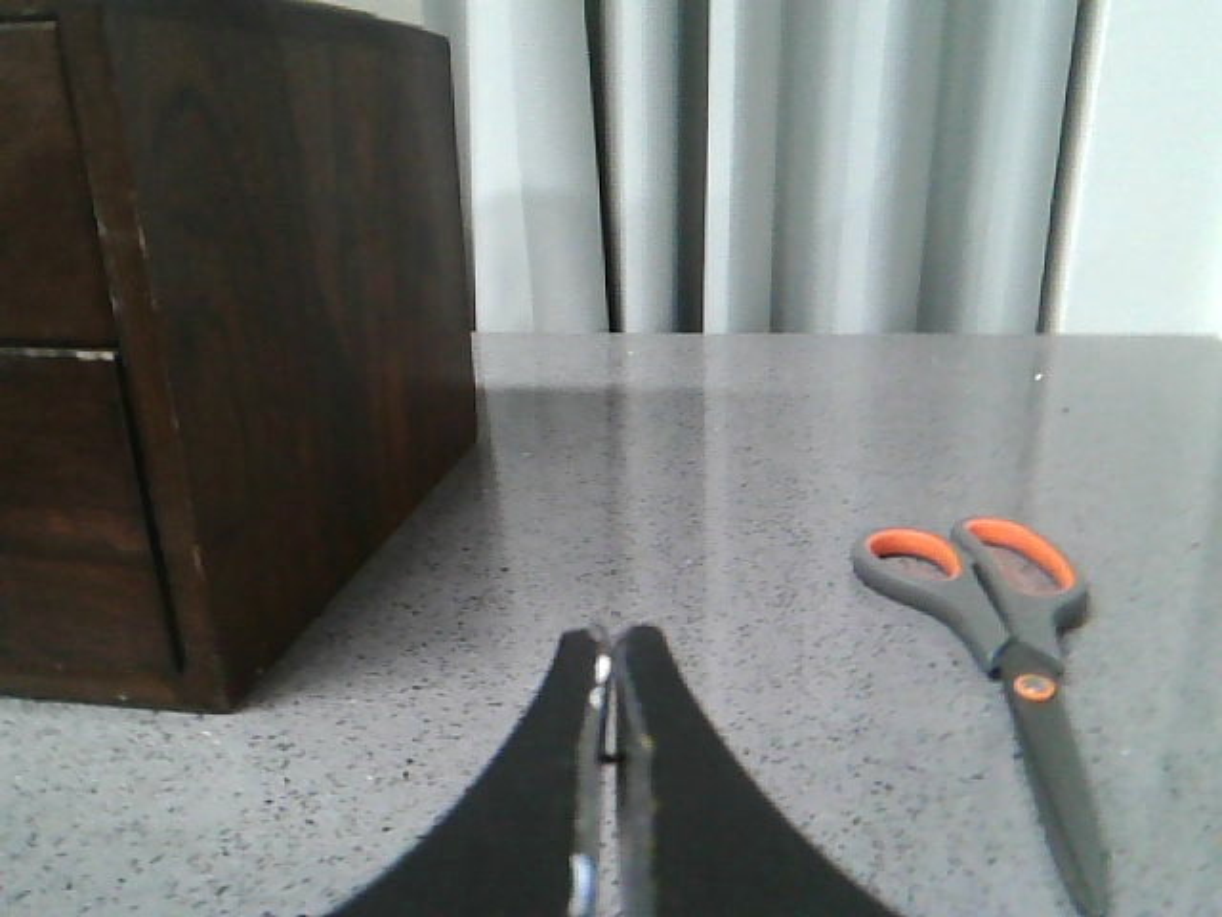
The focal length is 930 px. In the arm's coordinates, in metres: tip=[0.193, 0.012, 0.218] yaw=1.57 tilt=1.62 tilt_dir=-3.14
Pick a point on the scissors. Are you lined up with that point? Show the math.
Scissors: at (1003, 660)
Where the gripper would land if lowered straight down: below the picture
Error right in the picture ≈ 0.113 m
Error up in the picture ≈ 0.156 m
Picture right, in the arm's axes = (cos(yaw), sin(yaw)) = (cos(1.57), sin(1.57)) = (0.001, 1.000)
Picture up, in the arm's axes = (-sin(yaw), cos(yaw)) = (-1.000, 0.001)
Move = error right × picture right + error up × picture up = 0.113 × (0.001, 1.000) + 0.156 × (-1.000, 0.001) = (-0.156, 0.113) m
New position = tip + move = (0.193, 0.012) + (-0.156, 0.113) = (0.037, 0.125) m
Length of the move = √((-0.156)² + 0.113²) = 0.193 m
Lined up (within 0.02 m)? 0.193 ≥ 0.02, so no
